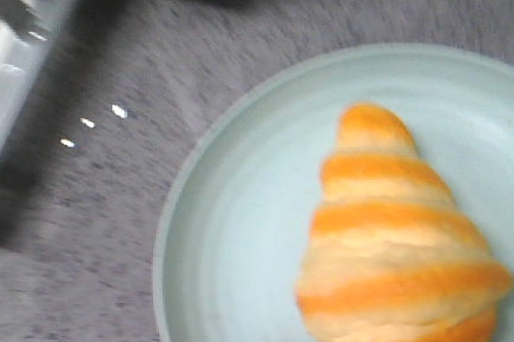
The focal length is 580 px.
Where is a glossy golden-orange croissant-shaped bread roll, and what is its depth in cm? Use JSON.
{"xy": [401, 285], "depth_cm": 21.7}
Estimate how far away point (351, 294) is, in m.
0.222
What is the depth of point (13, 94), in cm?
26.9
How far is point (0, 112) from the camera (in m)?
0.268
